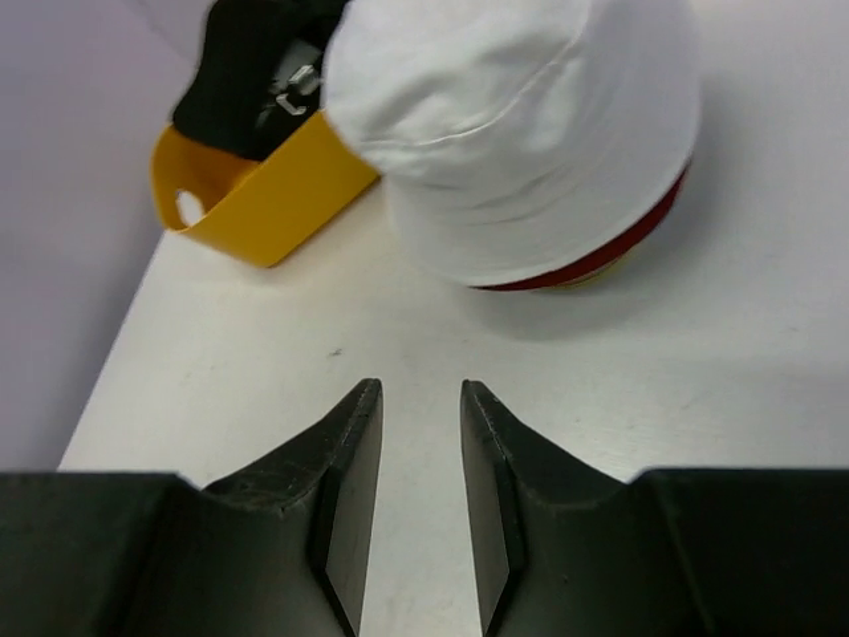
**Question:** Suppose the maroon brim gets bumped leftward in the photo. Does that move it toward the centre? Return JSON.
**Answer:** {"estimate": "yes"}

**Question:** If the camera image were accidentally flipped horizontally once, which side of the gripper would the white bucket hat be on, right or left? Return JSON.
**Answer:** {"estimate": "left"}

**Question:** Which side of the white bucket hat do I put my fingers on to slide it closer to the gripper, left or right, in the camera view? Return JSON.
**Answer:** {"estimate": "right"}

**Question:** Which of left or right would make the claim 'the maroon brim isn't on the gripper's ___' the truth, judging by the camera view? Return JSON.
**Answer:** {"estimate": "left"}

**Question:** If the photo is rotated 90 degrees clockwise, which ends up farther left: the maroon brim or the white bucket hat? Return JSON.
**Answer:** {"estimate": "the maroon brim"}

